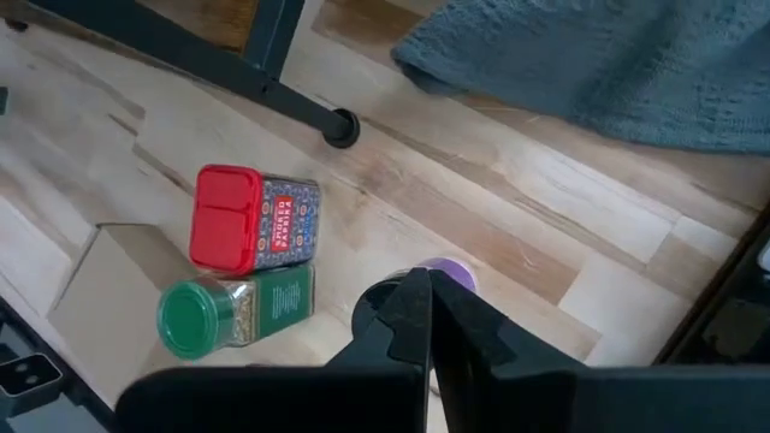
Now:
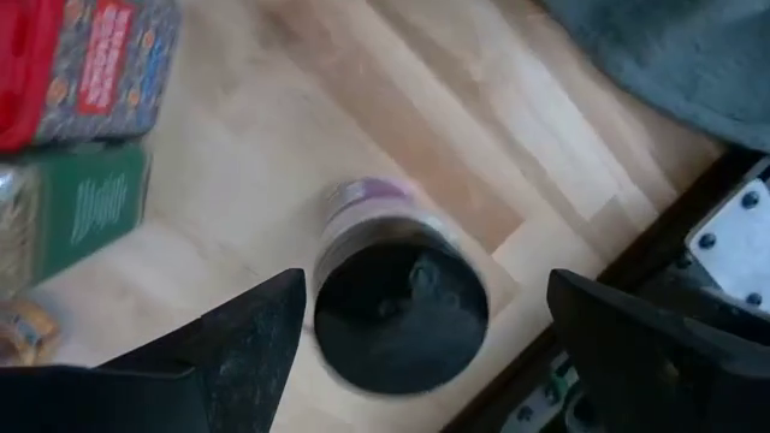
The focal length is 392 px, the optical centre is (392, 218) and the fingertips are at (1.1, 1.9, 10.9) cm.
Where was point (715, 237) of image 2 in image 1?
out of view
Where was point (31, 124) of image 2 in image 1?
[252, 260]
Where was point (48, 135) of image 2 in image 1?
[259, 264]
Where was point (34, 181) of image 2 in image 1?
[253, 287]
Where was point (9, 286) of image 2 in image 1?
[246, 337]
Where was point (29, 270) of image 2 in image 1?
[254, 330]
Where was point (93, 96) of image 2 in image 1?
[278, 243]
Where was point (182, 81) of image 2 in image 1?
[325, 226]
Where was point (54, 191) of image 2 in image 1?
[262, 291]
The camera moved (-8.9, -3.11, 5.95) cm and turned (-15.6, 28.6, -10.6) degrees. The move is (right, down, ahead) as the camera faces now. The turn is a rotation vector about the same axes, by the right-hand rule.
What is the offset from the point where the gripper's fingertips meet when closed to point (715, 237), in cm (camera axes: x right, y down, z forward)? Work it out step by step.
Same point in image 1: out of view, so can't triangulate
Depth ~ 20.7 cm
Right of the camera = (x - centre x) * depth / focal length = (715 - 392) * 20.7 / 392 = 17.1 cm
Down from the camera = (y - centre y) * depth / focal length = (237 - 218) * 20.7 / 392 = 1.0 cm
From the fingertips = (right, down, depth) - fingertips = (17.1, 1.0, 20.7) - (1.1, 1.9, 10.9) = (16.0, -0.9, 9.8) cm
If I closed now, would that point be between the fingertips? no
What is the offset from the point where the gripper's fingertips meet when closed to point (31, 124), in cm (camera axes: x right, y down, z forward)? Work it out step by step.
Same point in image 1: (252, 260)
Lens distortion: small
With the camera's turn undone = (252, 260) rotated by (15.6, -28.6, 10.6) degrees = (-51, 82)
Shift in x = -51 - 31 = -82 px
Pixels from centre = -51 - 392 = -443 px
Depth = (focal length * move right - pixels from centre * move ahead) / shift = (392 * (-8.9) - (-443) * 5.95) / (-82) = (-3488.8 - (-2635.85)) / (-82) = -852.95 / (-82) = 10.4 cm
Right of the camera = (x - centre x) * depth / focal length = (31 - 392) * 10.4 / 392 = -9.6 cm
Down from the camera = (y - centre y) * depth / focal length = (124 - 218) * 10.4 / 392 = -2.5 cm
From the fingertips = (right, down, depth) - fingertips = (-9.6, -2.5, 10.4) - (1.1, 1.9, 10.9) = (-10.7, -4.4, -0.5) cm
If I closed now, would that point be between the fingertips? no
